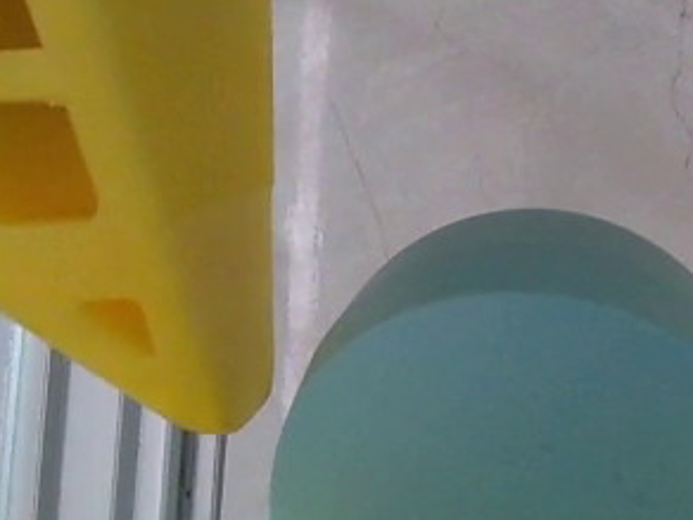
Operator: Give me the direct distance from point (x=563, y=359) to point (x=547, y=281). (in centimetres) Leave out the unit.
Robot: 0.6
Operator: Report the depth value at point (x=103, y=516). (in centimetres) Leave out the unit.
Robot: 34.7
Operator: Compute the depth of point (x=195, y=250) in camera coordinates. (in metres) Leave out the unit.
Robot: 0.076
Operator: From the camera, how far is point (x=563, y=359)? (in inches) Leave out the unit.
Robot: 2.4
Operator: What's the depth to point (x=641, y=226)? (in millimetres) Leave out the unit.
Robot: 300
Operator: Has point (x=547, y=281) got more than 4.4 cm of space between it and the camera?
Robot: yes
